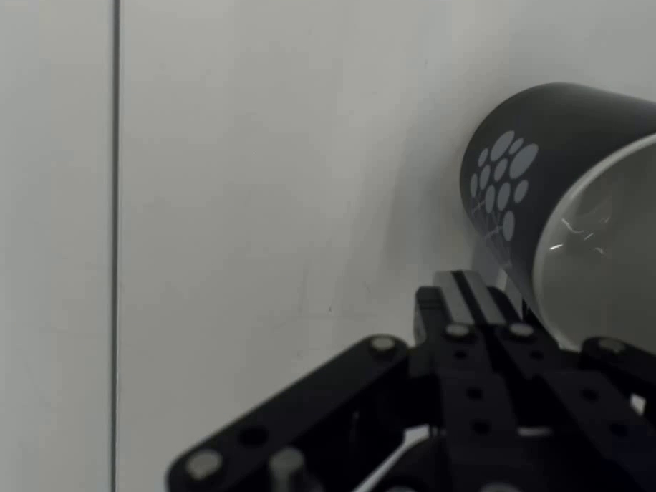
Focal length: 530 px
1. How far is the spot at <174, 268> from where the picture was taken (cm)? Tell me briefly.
About 26.7 cm from the camera.
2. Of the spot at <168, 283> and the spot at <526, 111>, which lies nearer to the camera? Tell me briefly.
The spot at <526, 111>, by the look of it.
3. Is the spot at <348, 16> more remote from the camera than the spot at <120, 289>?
no
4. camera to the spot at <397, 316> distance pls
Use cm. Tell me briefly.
About 27.7 cm from the camera.
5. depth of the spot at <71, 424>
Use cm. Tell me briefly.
About 30.4 cm.
